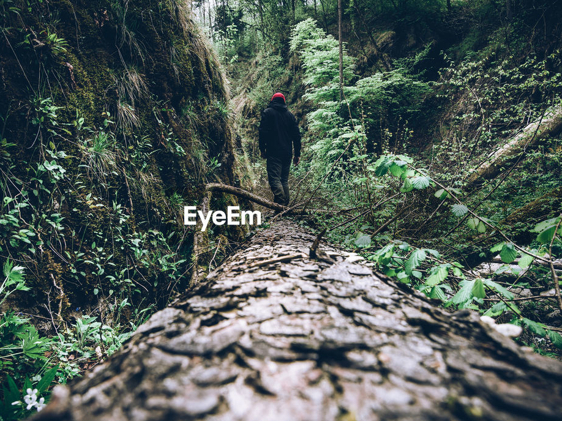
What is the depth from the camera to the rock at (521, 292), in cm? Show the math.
Edges: (507, 290), (530, 290)
True size parallel to the image plane ≈ 31.1 cm
Size in pixels = 530 − 507 = 23 px
Focal length ≈ 260 px
Distance from the camera = focal length × true size ÷ size in pixels = 260 × 31.1 ÷ 23 = 351.6 cm
